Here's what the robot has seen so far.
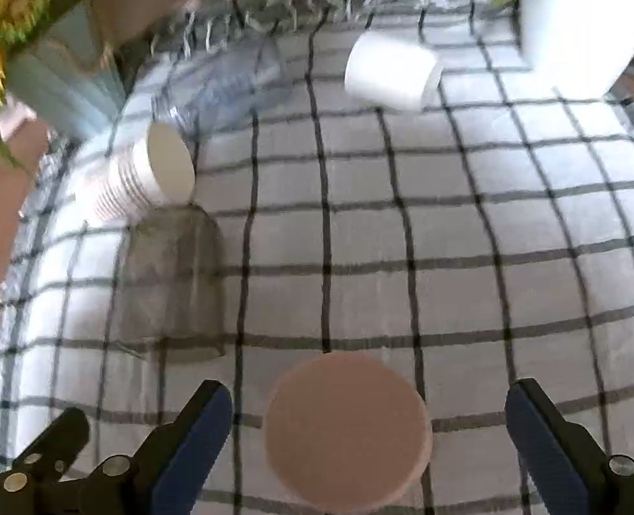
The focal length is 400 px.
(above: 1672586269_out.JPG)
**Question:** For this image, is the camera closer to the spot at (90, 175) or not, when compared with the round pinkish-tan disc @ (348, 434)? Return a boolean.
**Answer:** False

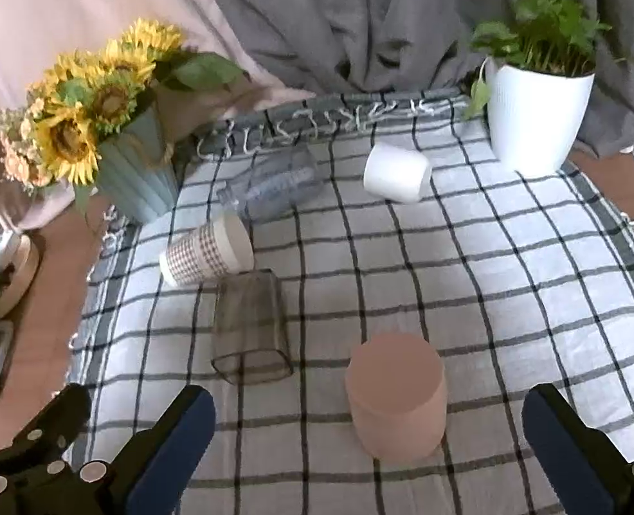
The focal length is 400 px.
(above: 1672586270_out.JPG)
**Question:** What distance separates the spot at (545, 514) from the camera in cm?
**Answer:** The camera depth at the spot at (545, 514) is 21.9 cm.

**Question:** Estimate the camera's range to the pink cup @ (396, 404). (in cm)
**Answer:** The pink cup @ (396, 404) sits 21.2 cm from the camera.

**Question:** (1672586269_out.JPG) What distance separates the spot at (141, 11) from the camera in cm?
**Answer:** Measured from the camera, the spot at (141, 11) is 41.0 cm away.

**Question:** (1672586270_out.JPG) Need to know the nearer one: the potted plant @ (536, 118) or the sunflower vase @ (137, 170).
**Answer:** The potted plant @ (536, 118) and the sunflower vase @ (137, 170) differ in depth, and the closer of them is the potted plant.

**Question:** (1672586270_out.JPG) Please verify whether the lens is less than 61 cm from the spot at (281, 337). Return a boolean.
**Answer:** True

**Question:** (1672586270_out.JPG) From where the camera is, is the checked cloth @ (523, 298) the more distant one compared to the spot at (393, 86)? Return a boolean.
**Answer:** False

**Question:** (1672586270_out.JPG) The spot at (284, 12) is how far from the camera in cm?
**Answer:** Judging by eye, the spot at (284, 12) is 46.8 cm from the camera.

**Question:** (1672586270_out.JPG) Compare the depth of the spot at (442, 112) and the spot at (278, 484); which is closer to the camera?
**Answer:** Weighing the spot at (442, 112) against the spot at (278, 484) for camera distance, the nearer is the spot at (278, 484).

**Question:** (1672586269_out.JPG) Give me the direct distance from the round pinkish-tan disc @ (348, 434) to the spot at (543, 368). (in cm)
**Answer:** Between the round pinkish-tan disc @ (348, 434) and the spot at (543, 368), the distance is 15.7 cm.

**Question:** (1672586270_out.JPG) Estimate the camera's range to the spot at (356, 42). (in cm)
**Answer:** The picture puts the spot at (356, 42) at a depth of 52.1 cm.

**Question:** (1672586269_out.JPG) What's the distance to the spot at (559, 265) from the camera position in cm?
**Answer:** Along the camera's viewing axis, the spot at (559, 265) is 23.9 cm out.

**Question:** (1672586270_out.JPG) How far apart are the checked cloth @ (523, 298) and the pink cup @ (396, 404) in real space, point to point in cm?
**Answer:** The pink cup @ (396, 404) lies at a distance from the checked cloth @ (523, 298) of about 21.6 cm.

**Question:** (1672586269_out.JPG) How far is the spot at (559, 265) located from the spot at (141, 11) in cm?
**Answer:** A string stretched from the spot at (559, 265) to the spot at (141, 11) would measure 54.7 cm.

